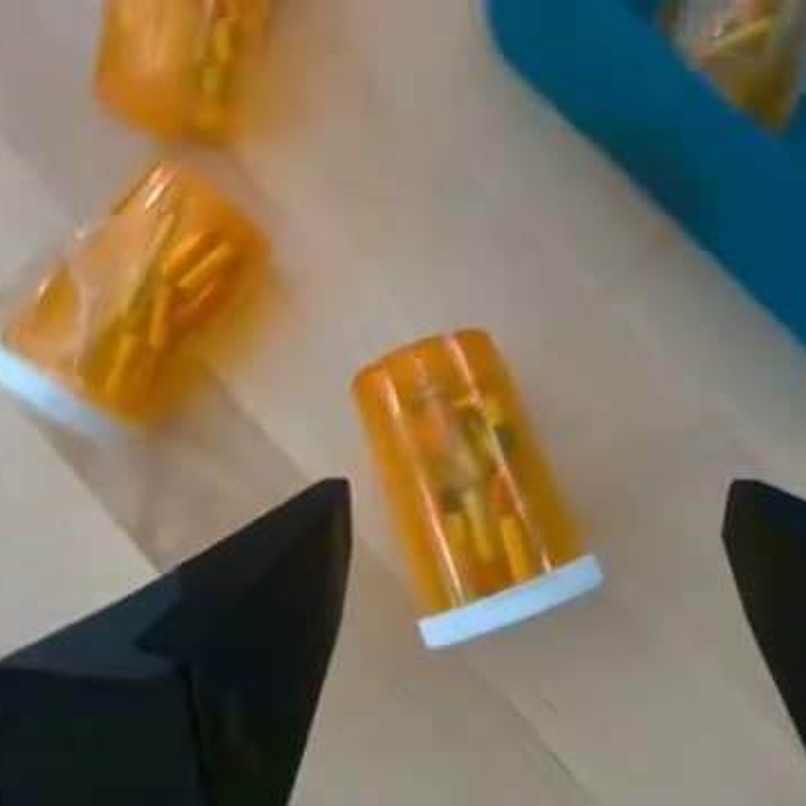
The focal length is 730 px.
The left/right gap between the gripper fingers and the orange bottle seen at (737, 48) measures 2.3 inches to the right.
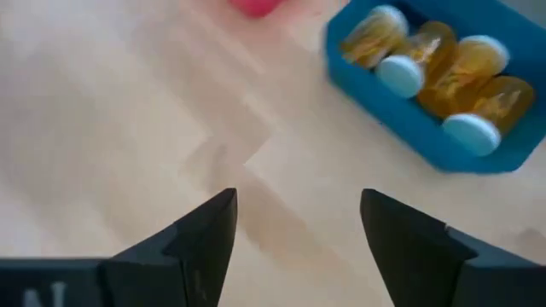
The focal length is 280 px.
The left/right gap between the gripper fingers and the blue bin seen at (401, 119) measures 3.9 inches to the right.
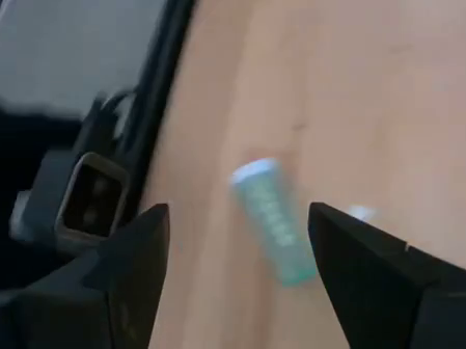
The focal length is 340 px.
The left/right gap between the gripper fingers and the teal vial seen at (273, 224) measures 0.8 inches to the right.
